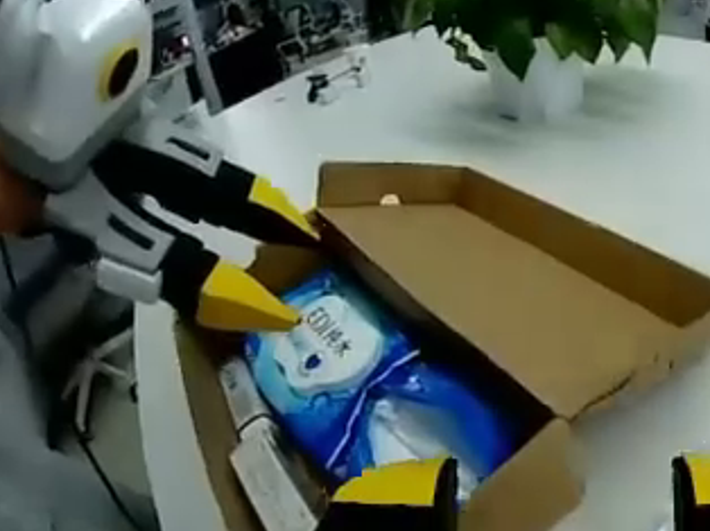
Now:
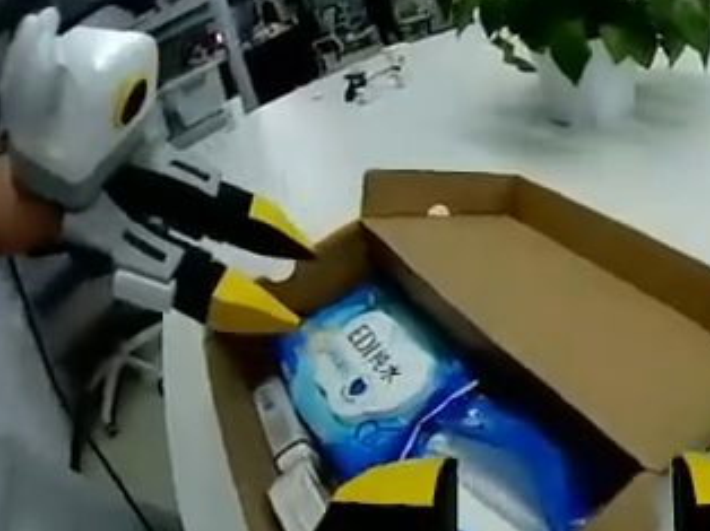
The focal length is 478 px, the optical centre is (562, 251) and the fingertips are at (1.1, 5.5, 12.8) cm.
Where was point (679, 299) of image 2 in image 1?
[608, 275]
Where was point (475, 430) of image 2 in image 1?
[416, 393]
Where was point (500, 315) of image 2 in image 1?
[445, 294]
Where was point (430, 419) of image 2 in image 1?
[375, 386]
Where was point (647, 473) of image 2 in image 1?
[559, 420]
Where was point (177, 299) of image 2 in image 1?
[163, 290]
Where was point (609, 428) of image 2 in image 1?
[533, 387]
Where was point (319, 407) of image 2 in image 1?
[278, 382]
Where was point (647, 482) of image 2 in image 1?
[560, 429]
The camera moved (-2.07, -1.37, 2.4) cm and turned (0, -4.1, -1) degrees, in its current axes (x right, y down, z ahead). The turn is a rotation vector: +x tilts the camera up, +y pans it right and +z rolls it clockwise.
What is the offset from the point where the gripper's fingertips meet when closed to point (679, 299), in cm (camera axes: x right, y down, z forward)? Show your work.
Same point in image 1: (608, 275)
Lens distortion: small
Corrected for the turn = (608, 275) rotated by (0, 4.1, 1) degrees = (642, 276)
Disparity in x = 642 - 679 = -37 px
Pixels from centre = 642 - 562 = 80 px
Depth = (focal length * move right - pixels from centre * move ahead) / disparity = (478 * (-2.07) - 80 * 2.4) / (-37) = (-989.46 - 192) / (-37) = -1181.46 / (-37) = 31.9 cm
Right of the camera: about 8.0 cm
Down from the camera: about 3.3 cm
From the fingertips = (right, down, depth) - fingertips = (8.0, 3.3, 31.9) - (1.1, 5.5, 12.8) = (6.9, -2.2, 19.1) cm
Is that point where the fingertips would close? no
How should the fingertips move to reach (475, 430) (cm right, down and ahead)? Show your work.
Same point in image 1: (416, 393)
Lens distortion: small
Corrected for the turn = (416, 393) rotated by (0, 4.1, 1) degrees = (450, 388)
Disparity in y = 388 - 430 = -42 px
Pixels from centre = 388 - 251 = 137 px
Depth = (focal length * move down - pixels from centre * move ahead) / disparity = (478 * (-1.37) - 137 * 2.4) / (-42) = (-654.86 - 328.8) / (-42) = -983.66 / (-42) = 23.4 cm
Right of the camera: about -4.5 cm
Down from the camera: about 9.3 cm
From the fingertips = (right, down, depth) - fingertips = (-4.5, 9.3, 23.4) - (1.1, 5.5, 12.8) = (-5.6, 3.8, 10.6) cm
Is that point where the fingertips would close? no
